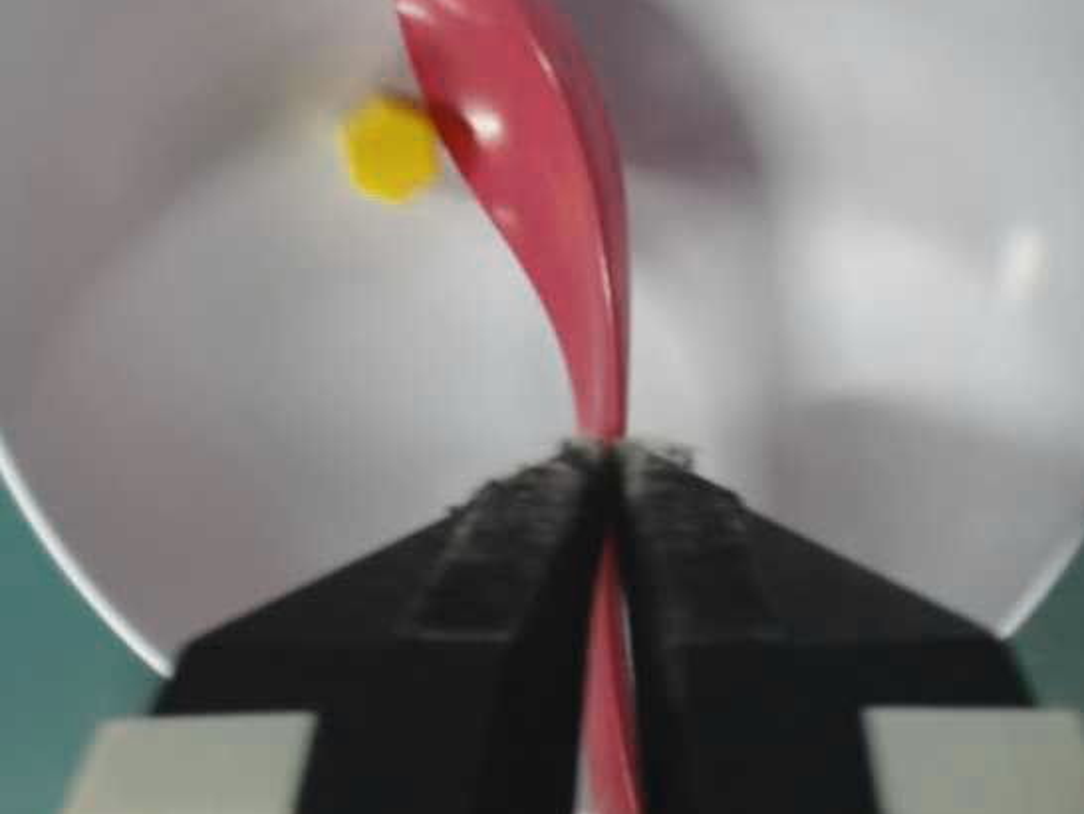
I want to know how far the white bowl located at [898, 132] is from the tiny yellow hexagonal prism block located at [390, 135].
7.4 cm
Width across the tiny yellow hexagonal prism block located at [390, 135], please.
1.4 cm
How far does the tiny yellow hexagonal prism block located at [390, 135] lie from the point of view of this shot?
19.2 cm
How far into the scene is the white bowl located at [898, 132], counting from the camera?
18.4 cm
